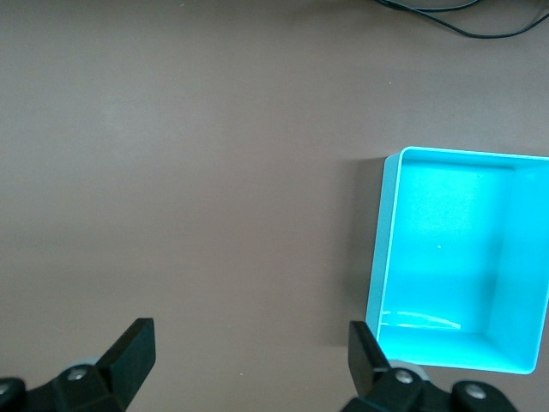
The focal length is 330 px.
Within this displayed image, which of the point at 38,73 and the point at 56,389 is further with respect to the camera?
the point at 38,73

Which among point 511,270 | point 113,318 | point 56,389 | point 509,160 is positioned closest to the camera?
point 56,389

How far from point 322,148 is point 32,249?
21.65 inches

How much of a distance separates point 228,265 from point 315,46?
40.0 cm

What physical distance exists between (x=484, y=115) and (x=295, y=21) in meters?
0.35

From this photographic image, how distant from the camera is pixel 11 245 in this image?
594 mm

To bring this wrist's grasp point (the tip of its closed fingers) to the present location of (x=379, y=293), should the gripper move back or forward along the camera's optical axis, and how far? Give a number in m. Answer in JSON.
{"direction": "forward", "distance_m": 0.336}

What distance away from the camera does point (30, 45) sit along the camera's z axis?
555 millimetres

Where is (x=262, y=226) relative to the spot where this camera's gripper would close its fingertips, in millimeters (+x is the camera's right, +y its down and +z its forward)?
(-13, -27, 416)

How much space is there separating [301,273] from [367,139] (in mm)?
257

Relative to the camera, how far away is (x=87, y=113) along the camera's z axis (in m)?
0.57

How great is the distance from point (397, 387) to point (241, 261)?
0.50m

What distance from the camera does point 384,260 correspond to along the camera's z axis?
1.611 feet

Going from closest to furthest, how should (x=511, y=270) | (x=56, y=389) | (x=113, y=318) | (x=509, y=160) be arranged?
(x=56, y=389), (x=509, y=160), (x=511, y=270), (x=113, y=318)

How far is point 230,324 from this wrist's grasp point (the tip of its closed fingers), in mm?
469

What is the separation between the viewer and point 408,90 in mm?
550

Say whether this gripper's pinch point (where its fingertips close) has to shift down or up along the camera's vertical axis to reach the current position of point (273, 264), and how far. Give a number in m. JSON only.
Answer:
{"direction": "down", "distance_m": 0.042}

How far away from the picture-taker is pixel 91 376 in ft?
0.35

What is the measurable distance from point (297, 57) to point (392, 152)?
0.23m

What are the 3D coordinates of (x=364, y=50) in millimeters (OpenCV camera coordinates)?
(145, -260, 545)

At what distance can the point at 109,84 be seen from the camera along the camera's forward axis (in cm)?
56.0

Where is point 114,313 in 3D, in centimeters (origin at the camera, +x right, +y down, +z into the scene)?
(-29.7, 19.5, 60.4)

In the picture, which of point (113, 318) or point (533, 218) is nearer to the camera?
point (533, 218)

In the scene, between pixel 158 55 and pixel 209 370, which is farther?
pixel 209 370

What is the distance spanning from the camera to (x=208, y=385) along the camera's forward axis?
2.017ft

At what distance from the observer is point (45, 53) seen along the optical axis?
55.6 centimetres

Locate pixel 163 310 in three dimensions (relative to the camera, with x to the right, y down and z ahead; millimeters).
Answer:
(-206, 187, 601)
